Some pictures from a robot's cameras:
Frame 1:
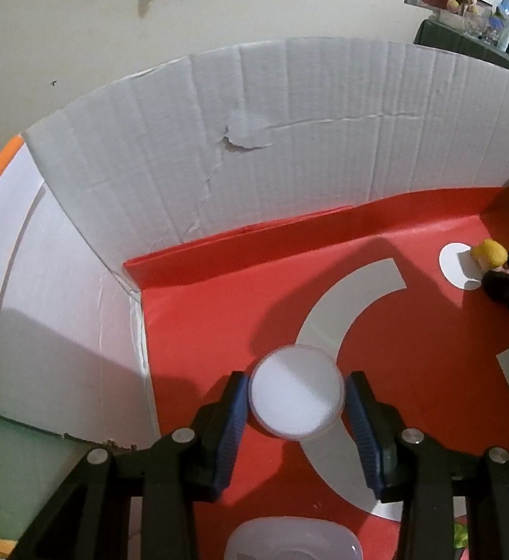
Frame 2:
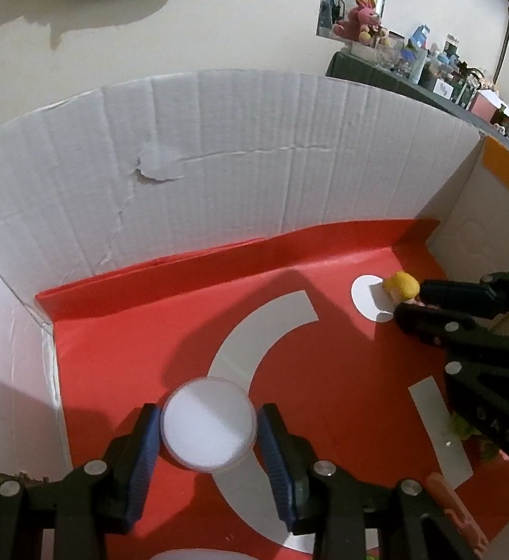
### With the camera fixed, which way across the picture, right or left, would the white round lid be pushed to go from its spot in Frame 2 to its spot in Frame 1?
right

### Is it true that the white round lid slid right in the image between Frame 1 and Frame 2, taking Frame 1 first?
no

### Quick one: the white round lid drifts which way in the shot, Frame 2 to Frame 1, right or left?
right

